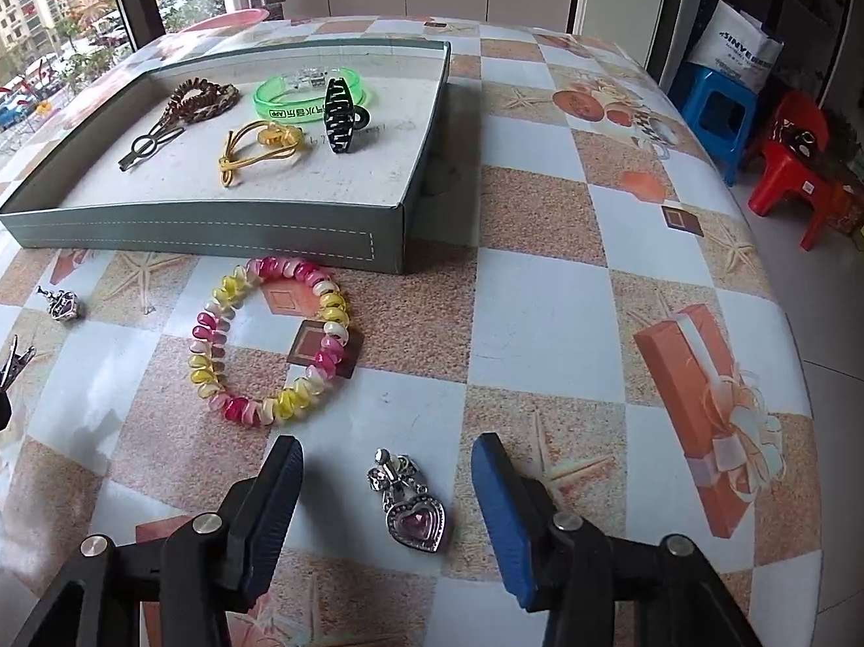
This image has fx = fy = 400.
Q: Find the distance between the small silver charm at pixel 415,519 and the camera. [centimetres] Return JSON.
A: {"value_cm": 11.5}
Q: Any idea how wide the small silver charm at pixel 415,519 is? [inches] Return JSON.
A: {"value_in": 0.6}
